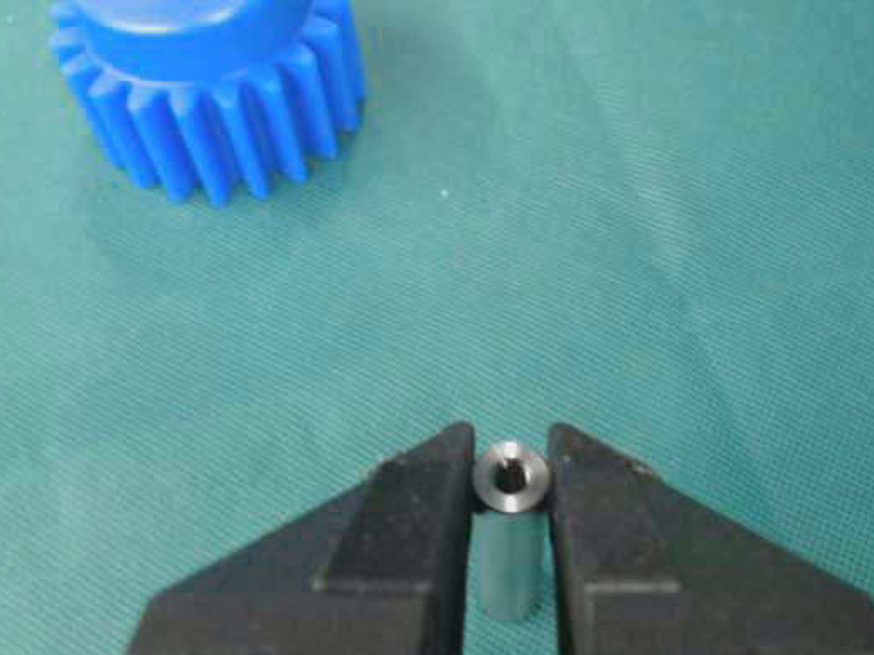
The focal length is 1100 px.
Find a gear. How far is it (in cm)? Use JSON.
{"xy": [211, 93], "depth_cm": 22.5}
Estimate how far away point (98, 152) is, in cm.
25.4
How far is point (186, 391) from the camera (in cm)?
22.3
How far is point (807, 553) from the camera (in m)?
0.201
